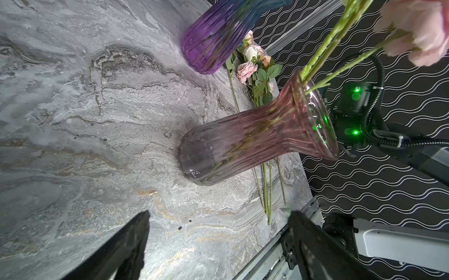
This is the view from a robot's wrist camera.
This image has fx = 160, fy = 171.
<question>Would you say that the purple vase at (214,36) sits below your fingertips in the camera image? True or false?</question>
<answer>false</answer>
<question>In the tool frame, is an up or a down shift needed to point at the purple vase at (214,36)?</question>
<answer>up</answer>
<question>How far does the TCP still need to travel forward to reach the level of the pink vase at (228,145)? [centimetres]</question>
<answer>11.7 cm</answer>
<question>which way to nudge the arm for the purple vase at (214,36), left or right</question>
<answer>left</answer>
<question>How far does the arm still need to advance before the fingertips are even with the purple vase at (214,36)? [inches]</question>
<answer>12.3 in</answer>
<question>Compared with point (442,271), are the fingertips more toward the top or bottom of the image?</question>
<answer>top</answer>
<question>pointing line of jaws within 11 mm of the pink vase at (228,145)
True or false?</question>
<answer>false</answer>
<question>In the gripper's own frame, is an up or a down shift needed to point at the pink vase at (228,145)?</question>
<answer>down</answer>
